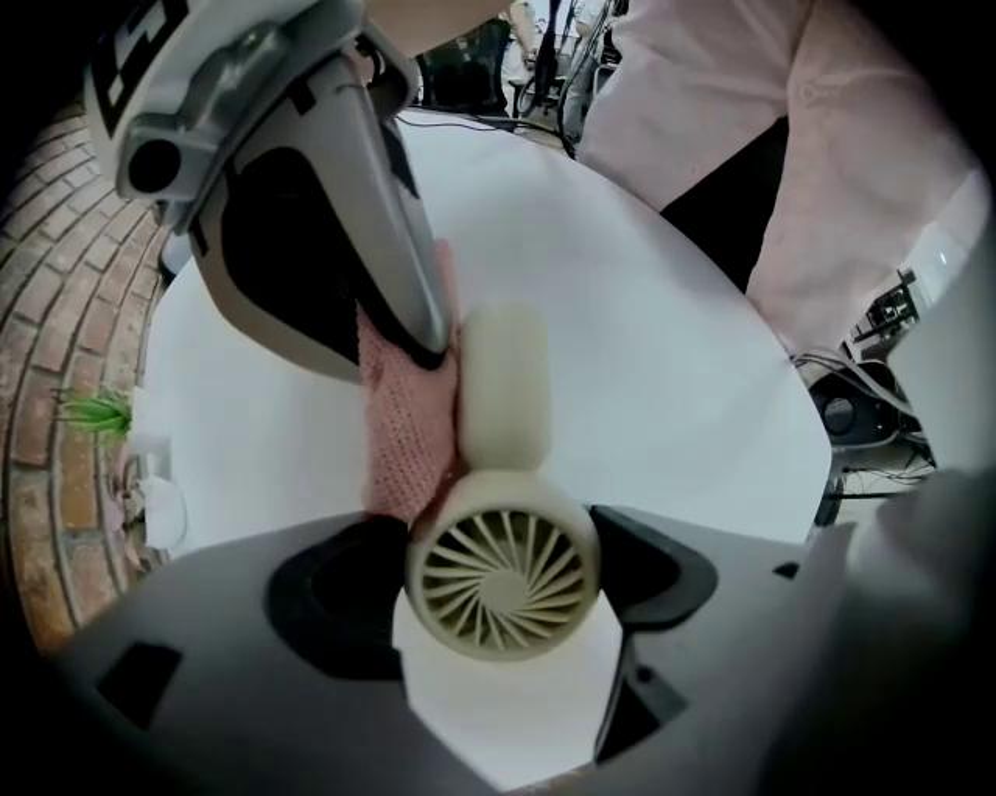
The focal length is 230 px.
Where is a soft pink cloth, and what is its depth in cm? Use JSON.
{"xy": [410, 401], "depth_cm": 6.8}
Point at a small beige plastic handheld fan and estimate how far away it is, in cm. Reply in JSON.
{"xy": [503, 576], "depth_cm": 5.6}
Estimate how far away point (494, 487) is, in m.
0.064
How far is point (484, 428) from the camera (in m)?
0.074
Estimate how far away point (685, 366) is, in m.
0.126
